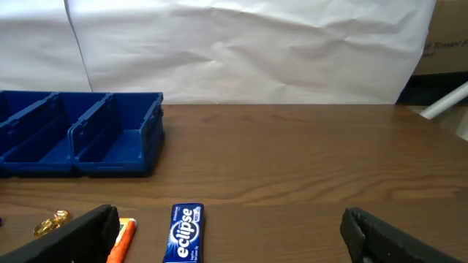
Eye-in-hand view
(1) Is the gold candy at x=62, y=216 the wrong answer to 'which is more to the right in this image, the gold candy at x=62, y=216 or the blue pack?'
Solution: yes
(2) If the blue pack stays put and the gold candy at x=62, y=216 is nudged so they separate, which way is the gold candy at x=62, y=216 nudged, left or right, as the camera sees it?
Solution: left
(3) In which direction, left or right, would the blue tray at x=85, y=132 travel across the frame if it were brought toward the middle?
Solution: right
